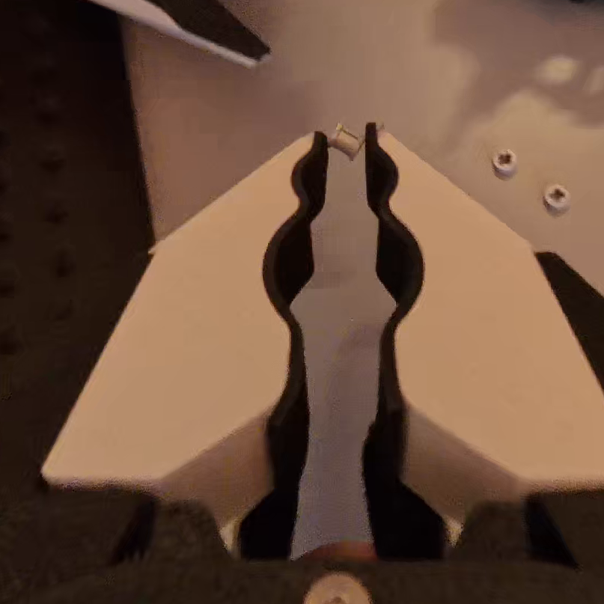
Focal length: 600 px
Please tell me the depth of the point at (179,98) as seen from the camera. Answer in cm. 24
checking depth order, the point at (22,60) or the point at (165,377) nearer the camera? point at (165,377)
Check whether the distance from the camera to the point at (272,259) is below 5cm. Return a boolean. false
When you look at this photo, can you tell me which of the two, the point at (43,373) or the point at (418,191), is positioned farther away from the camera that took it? point at (418,191)
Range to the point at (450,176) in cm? 20
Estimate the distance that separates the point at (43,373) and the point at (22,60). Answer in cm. 22
